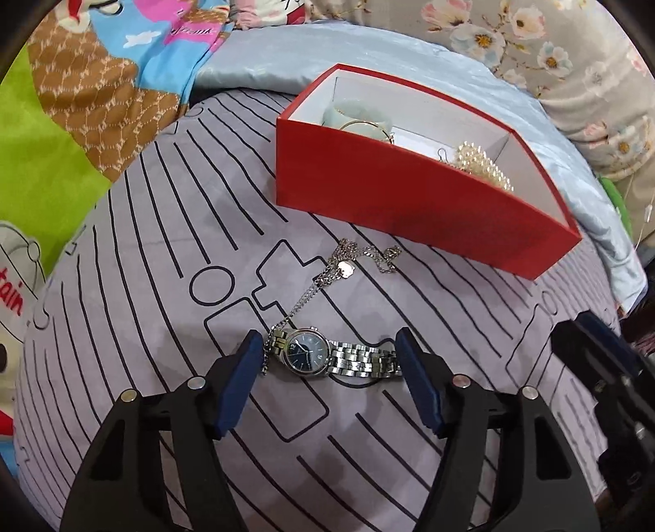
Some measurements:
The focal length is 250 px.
Nearer to camera: the spot at pixel column 310, row 390, or the spot at pixel column 348, row 300? Answer in JSON.
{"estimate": "spot at pixel column 310, row 390"}
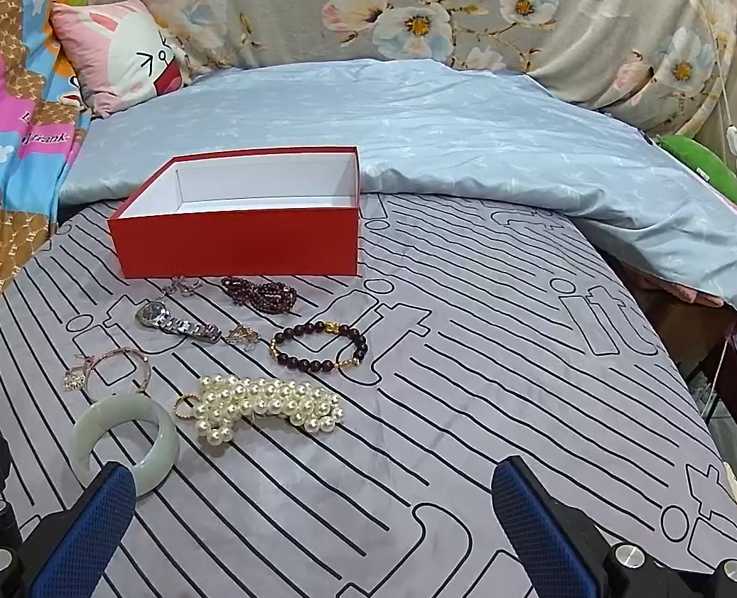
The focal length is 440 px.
Nearer to camera: the spot at pixel column 175, row 239, or the spot at pixel column 224, row 362? Answer in JSON.
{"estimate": "spot at pixel column 224, row 362"}
